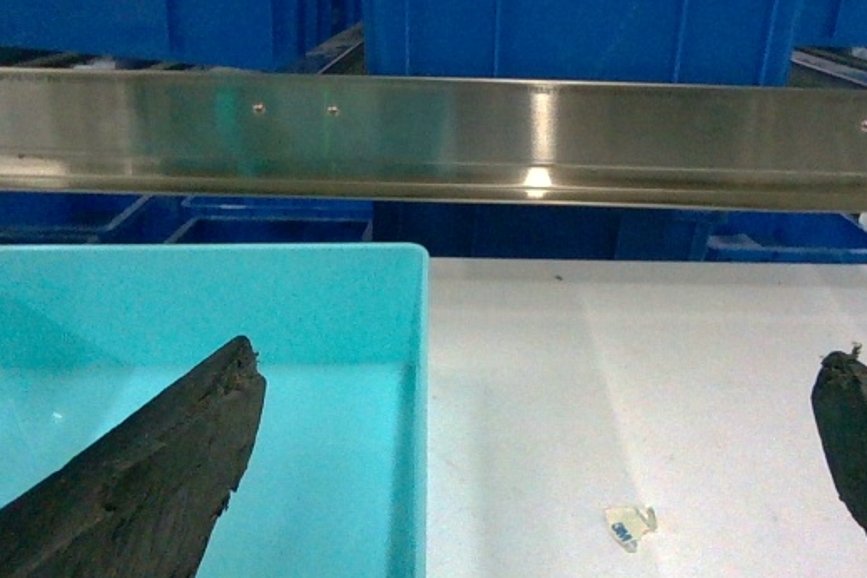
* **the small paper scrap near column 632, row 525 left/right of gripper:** right
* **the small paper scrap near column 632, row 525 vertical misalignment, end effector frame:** 0.274 meters down
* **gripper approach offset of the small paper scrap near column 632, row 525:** 0.161 meters
